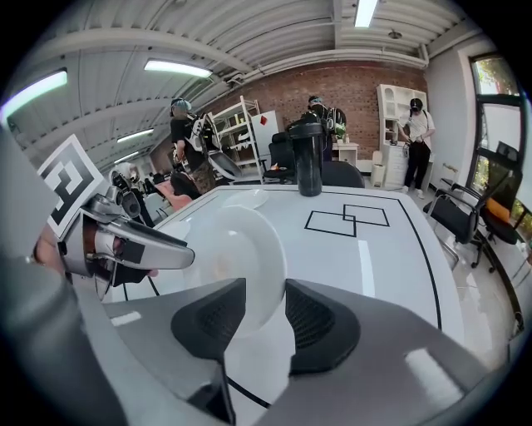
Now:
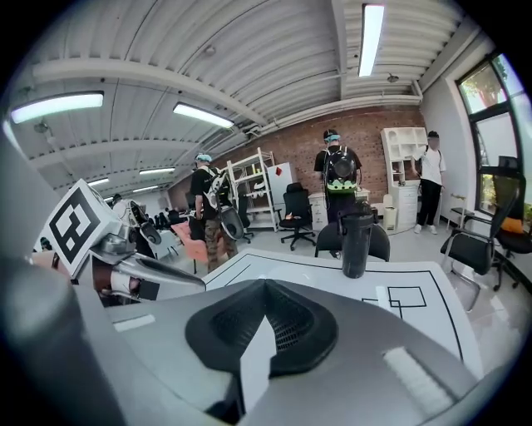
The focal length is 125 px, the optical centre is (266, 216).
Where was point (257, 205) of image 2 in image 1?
[242, 157]
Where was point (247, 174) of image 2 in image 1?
[230, 125]
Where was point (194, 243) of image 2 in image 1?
[178, 199]
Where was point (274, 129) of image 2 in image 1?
[259, 76]
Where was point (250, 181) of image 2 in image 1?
[234, 133]
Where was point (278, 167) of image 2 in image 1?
[262, 116]
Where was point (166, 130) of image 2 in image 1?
[139, 90]
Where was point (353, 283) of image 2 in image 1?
[307, 200]
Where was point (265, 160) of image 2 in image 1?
[249, 109]
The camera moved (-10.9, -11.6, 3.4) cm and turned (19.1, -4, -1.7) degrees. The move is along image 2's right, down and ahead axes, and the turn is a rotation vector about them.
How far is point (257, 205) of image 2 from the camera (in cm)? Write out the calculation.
In image 1: (242, 157)
Lens distortion: small
Without the rotation = (242, 157) rotated by (-19.1, 4, 1.7) degrees = (254, 202)
Shift in x = 254 - 257 = -3 px, too small to triangulate
Depth by eye ≈ 365.6 cm
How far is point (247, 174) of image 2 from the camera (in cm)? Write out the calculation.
In image 1: (230, 125)
Lens distortion: too large to triangulate
Depth by eye ≈ 359.5 cm
